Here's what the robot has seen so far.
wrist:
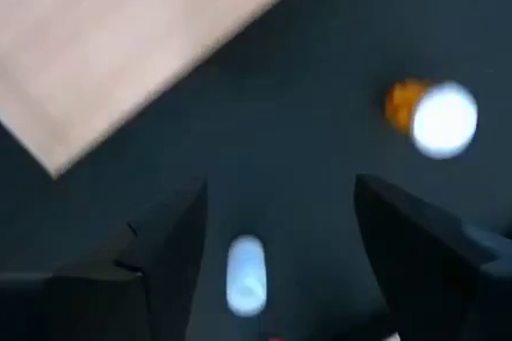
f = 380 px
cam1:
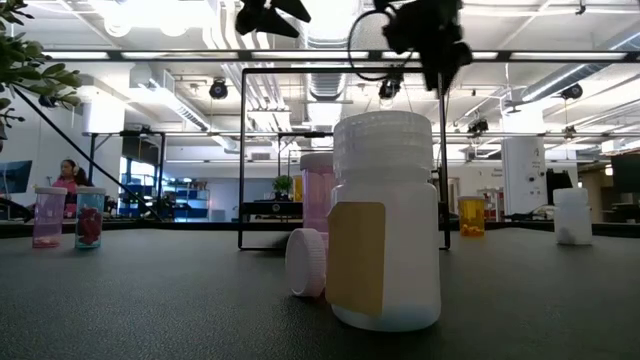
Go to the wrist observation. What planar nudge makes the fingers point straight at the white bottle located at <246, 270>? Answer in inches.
left 0.6 inches; down 6.1 inches
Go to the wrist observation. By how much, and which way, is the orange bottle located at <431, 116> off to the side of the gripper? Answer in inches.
right 4.4 inches
